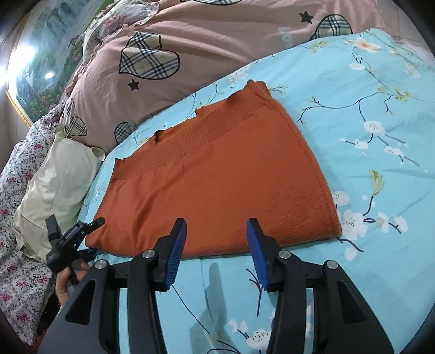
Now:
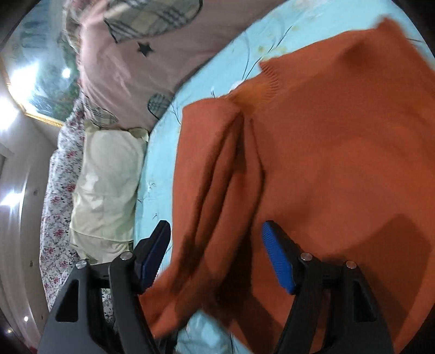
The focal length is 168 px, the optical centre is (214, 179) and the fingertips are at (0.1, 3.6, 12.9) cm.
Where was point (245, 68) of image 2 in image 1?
[188, 113]
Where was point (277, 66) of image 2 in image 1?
[203, 110]
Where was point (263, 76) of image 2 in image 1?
[195, 116]
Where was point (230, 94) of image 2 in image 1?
[175, 126]
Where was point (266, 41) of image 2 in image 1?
[205, 99]
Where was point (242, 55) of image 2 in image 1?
[189, 106]
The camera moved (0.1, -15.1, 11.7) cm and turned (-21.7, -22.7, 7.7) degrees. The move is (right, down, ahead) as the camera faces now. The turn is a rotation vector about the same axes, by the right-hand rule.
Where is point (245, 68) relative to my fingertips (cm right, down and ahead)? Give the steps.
Same point in image 1: (188, 113)
Lens distortion: too large to triangulate
Depth by eye ≈ 20.9 cm
Right of the camera ≈ 4.6 cm
Down from the camera ≈ -16.7 cm
From the fingertips = (right, down, depth) − fingertips = (4.6, -16.7, 20.9) − (0.1, 3.6, 12.9) = (4.5, -20.3, 8.0) cm
Would closing now pinch that exact spot? no
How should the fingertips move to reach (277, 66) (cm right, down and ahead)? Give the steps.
Same point in image 1: (203, 110)
Lens distortion: too large to triangulate
Depth by eye ≈ 13.7 cm
Right of the camera ≈ 6.6 cm
Down from the camera ≈ -11.8 cm
From the fingertips = (right, down, depth) − fingertips = (6.6, -11.8, 13.7) − (0.1, 3.6, 12.9) = (6.5, -15.4, 0.8) cm
Would closing now pinch that exact spot? no
